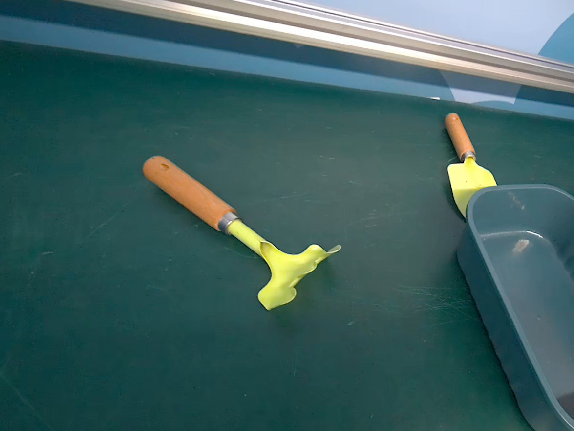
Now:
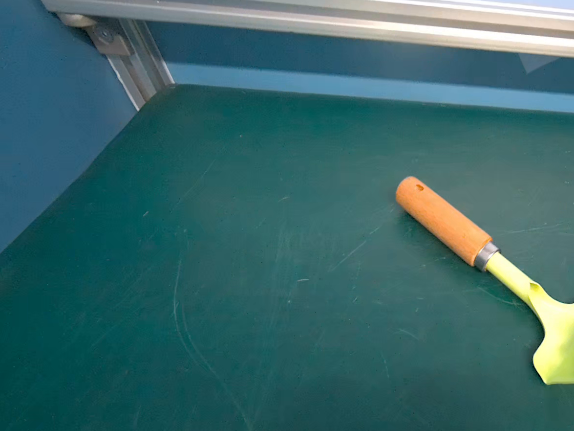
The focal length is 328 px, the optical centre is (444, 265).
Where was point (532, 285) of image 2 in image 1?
[264, 243]
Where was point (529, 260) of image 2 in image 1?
[274, 223]
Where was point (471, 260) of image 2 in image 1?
[215, 227]
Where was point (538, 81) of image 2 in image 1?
[311, 56]
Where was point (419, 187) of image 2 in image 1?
[165, 166]
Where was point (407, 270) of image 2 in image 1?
[159, 238]
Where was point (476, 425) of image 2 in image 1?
[209, 342]
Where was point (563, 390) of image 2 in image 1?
[280, 312]
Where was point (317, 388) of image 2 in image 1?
[68, 336]
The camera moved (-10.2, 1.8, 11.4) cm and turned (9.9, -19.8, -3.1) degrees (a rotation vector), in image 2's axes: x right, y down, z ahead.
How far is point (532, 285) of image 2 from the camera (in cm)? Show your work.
In image 1: (264, 243)
Lens distortion: small
With the camera's turn undone = (264, 243) rotated by (-9.9, 19.8, 3.1) degrees = (392, 294)
Disparity in x = 392 - 532 = -140 px
Pixels from centre = 392 - 444 = -52 px
Depth = (focal length * move right - pixels from centre * move ahead) / disparity = (328 * (-10.2) - (-52) * 11.4) / (-140) = (-3345.6 - (-592.8)) / (-140) = -2752.8 / (-140) = 19.7 cm
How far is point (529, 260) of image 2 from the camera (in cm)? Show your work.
In image 1: (274, 223)
Lens distortion: small
With the camera's turn undone = (274, 223) rotated by (-9.9, 19.8, 3.1) degrees = (402, 277)
Disparity in x = 402 - 529 = -127 px
Pixels from centre = 402 - 444 = -42 px
Depth = (focal length * move right - pixels from centre * move ahead) / disparity = (328 * (-10.2) - (-42) * 11.4) / (-127) = (-3345.6 - (-478.8)) / (-127) = -2866.8 / (-127) = 22.6 cm
